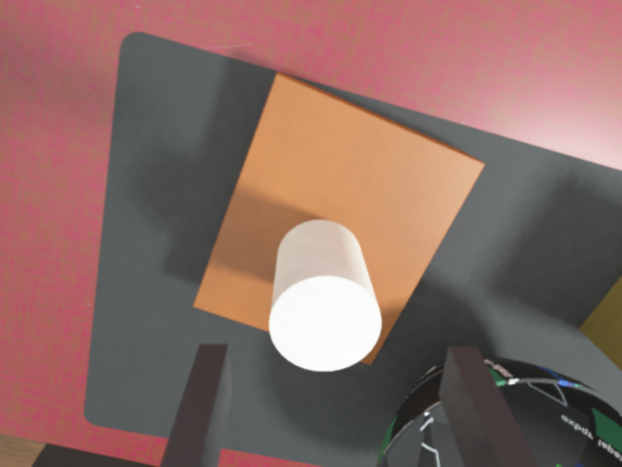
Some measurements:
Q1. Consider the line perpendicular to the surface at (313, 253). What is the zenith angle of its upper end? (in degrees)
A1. Approximately 90 degrees.

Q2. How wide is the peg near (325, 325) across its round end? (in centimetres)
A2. Approximately 4.4 cm.

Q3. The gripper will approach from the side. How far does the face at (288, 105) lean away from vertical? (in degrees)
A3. Approximately 90 degrees.

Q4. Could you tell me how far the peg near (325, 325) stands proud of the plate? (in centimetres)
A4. Approximately 6.0 cm.

